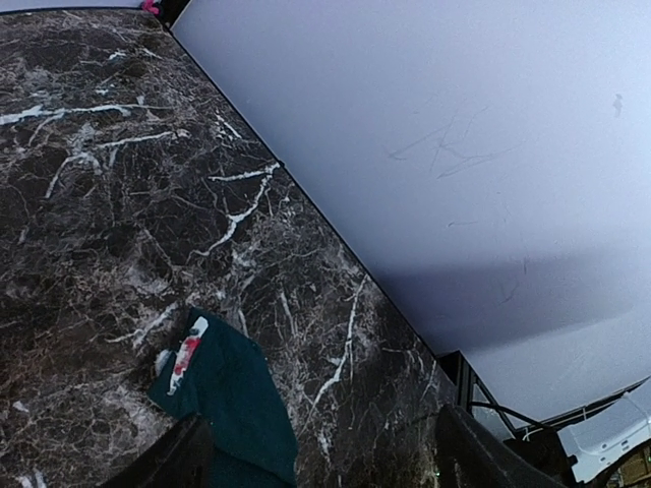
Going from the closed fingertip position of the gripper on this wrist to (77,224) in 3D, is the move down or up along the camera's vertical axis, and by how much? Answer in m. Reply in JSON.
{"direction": "up", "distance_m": 0.066}

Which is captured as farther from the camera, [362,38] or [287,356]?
[362,38]

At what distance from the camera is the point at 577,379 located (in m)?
0.479

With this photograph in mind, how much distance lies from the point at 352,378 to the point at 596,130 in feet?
1.354

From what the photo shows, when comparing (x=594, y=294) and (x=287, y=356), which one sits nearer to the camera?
(x=287, y=356)

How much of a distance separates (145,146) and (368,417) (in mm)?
327

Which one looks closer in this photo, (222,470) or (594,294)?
(222,470)

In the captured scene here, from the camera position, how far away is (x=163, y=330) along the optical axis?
0.214 metres

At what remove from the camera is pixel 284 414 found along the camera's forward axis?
226 millimetres

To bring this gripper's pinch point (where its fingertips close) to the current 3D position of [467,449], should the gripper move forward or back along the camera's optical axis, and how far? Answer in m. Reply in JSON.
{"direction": "back", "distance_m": 0.023}

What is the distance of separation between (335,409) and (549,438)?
25.8 cm

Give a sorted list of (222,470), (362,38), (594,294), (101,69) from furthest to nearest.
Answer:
1. (594,294)
2. (362,38)
3. (101,69)
4. (222,470)

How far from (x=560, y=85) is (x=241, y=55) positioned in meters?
0.425

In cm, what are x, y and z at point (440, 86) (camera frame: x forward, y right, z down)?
(37.5, 15.0, -19.2)

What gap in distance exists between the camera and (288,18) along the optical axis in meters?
0.396

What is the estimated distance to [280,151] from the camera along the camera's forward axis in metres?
0.475

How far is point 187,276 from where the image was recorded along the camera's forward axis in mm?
249

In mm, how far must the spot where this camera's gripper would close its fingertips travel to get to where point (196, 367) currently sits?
139

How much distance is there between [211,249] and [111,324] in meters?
0.109

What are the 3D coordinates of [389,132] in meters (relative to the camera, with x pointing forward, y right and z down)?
(0.424, 0.092, -0.144)

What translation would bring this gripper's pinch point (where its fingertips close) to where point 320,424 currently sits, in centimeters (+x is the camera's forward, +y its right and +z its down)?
(17.7, 0.1, 9.8)

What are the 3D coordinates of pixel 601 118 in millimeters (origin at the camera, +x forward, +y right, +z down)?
(310, 350, -156)

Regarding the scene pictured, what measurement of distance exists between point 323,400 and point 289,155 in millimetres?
330

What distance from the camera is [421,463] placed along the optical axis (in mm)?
332

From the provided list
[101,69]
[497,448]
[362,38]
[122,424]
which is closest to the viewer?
[497,448]

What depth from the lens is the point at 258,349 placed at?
0.249 meters

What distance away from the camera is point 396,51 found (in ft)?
1.226
